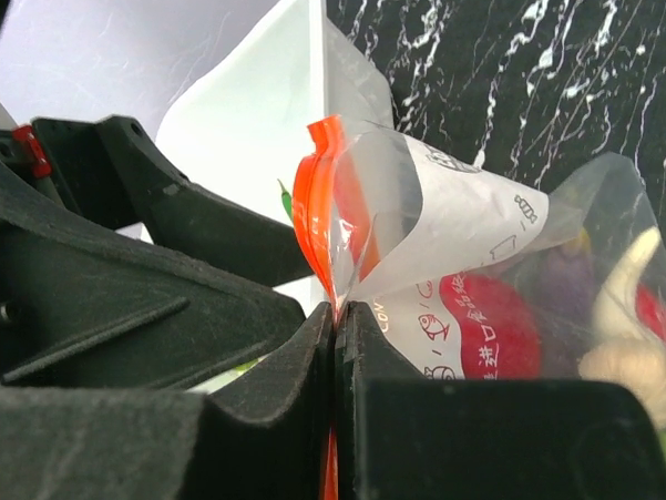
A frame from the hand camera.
(1) I want to know how far the spot at 403,242 is from the spot at 60,336. Give it in mm. Return JSON.
Solution: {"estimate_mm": 101}
(2) From where the camera stands, is the spot at 383,95 or the spot at 411,434 closer? Return JSON.
Solution: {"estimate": "spot at 411,434"}
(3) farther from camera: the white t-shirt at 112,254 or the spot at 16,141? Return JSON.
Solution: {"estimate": null}
